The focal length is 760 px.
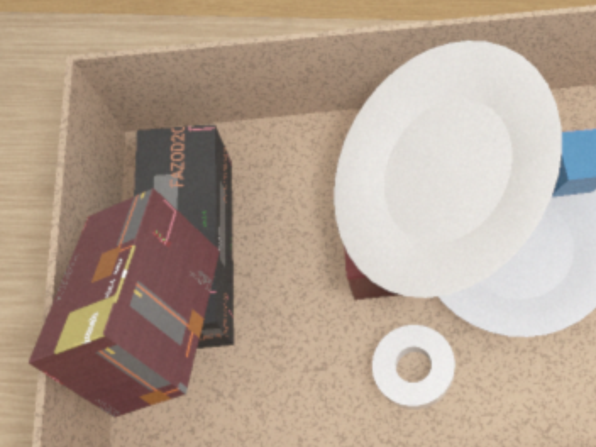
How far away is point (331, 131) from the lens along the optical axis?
2.541ft

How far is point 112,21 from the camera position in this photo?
0.882 metres

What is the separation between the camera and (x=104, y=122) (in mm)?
762

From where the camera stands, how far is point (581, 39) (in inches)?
26.77

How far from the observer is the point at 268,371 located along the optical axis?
0.682 meters

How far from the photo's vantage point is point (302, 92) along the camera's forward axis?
75.4 centimetres
